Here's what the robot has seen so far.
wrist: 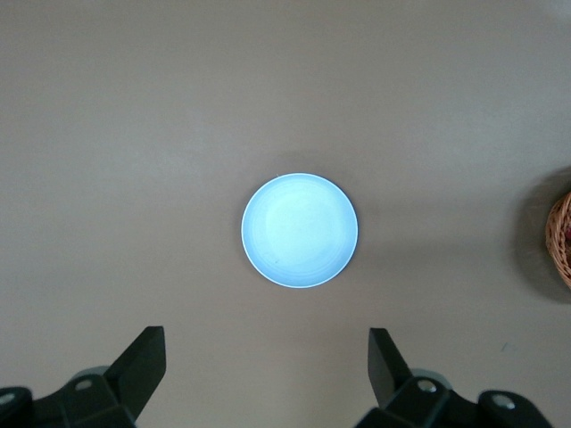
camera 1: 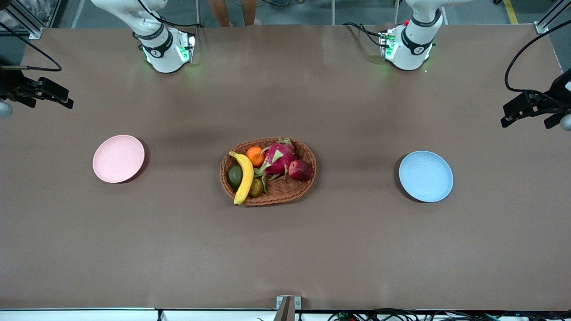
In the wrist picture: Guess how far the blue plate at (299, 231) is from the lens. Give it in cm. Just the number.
60.8
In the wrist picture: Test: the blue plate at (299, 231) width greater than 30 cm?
nope
